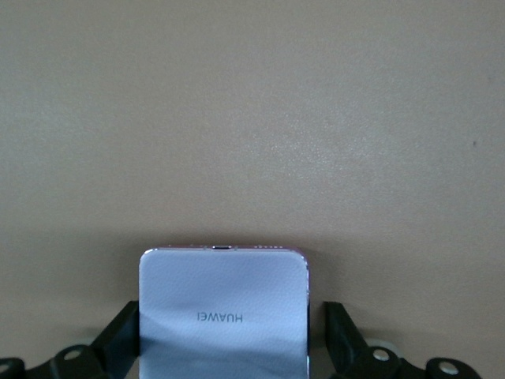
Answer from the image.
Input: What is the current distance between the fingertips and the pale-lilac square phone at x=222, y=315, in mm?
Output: roughly 40mm
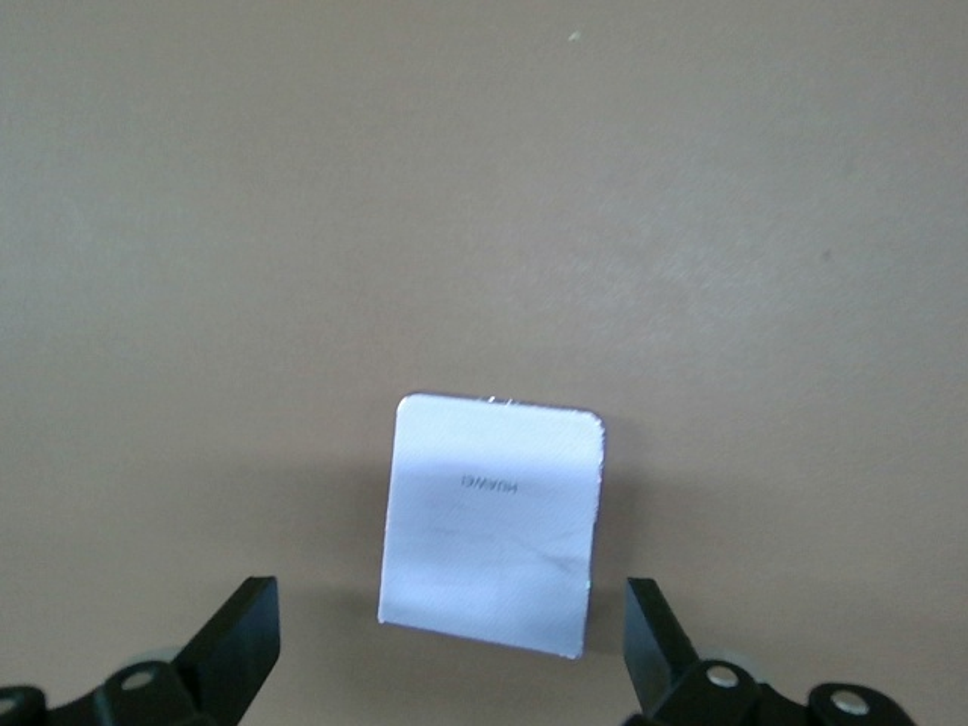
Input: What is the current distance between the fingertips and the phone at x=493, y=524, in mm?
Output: roughly 42mm
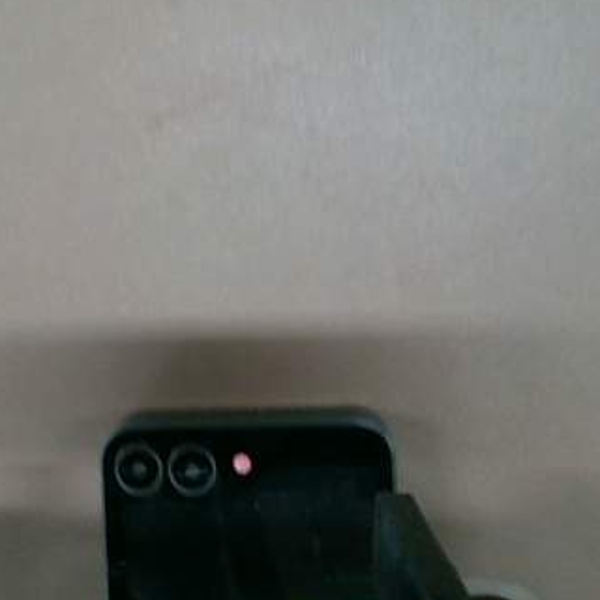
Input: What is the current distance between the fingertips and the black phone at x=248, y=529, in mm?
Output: roughly 22mm
